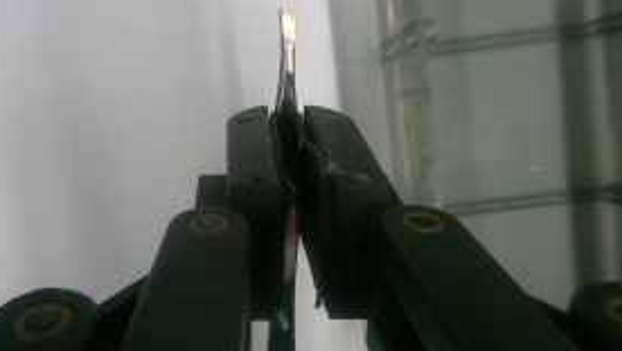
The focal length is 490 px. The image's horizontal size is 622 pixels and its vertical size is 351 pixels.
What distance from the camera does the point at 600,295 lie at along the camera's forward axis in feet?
0.23

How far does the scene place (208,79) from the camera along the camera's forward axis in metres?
0.14

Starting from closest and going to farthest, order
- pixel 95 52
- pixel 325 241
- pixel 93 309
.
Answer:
1. pixel 93 309
2. pixel 325 241
3. pixel 95 52

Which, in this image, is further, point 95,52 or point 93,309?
point 95,52

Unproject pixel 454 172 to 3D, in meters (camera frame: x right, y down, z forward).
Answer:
(0.042, -0.001, 0.153)

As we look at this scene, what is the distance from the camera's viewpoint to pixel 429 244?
0.08m

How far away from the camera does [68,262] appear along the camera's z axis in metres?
0.15

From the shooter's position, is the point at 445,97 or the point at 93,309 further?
the point at 445,97

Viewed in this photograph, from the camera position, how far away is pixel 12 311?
0.188 ft

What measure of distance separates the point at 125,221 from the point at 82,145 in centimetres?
2.7

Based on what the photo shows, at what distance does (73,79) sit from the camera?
142mm

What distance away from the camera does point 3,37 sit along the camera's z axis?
0.14 meters

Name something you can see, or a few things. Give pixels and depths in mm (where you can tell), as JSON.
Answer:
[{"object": "box wall", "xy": [404, 59], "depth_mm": 149}, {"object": "thin metal strip", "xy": [287, 59]}]

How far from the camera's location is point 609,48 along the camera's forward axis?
0.15 meters

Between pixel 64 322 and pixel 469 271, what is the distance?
0.175 feet

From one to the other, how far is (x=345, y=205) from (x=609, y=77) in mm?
108

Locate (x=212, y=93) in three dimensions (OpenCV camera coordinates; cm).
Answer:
(-3.0, -2.5, 14.6)
